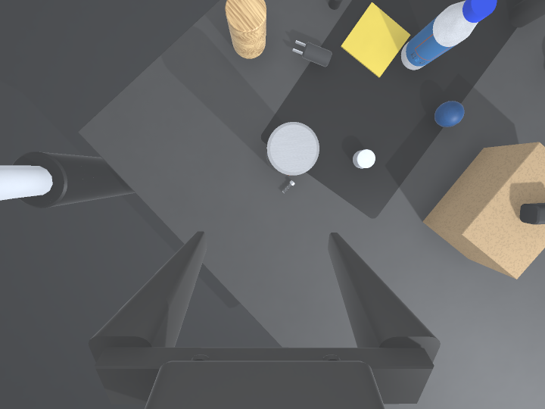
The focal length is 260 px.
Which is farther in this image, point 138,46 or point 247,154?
point 138,46

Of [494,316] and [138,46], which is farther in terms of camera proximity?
[138,46]

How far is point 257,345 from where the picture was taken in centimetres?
150.2

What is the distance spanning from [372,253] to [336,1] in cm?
41.3

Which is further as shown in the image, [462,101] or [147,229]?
[147,229]

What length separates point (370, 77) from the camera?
432mm

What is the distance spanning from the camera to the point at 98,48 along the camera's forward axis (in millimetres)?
1274

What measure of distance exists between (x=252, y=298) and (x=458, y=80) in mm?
516

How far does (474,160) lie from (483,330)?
1.070 ft

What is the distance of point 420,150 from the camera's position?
1.479 feet

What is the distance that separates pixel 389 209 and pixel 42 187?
0.564 m

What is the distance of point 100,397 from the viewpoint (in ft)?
4.938

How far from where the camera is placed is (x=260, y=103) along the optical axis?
43.1 cm

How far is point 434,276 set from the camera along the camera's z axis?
18.95 inches

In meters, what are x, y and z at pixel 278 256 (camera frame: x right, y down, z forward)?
(0.011, 0.093, 0.465)

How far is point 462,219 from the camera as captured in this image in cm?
39.2

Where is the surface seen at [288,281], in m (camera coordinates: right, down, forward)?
(0.028, 0.139, 0.472)
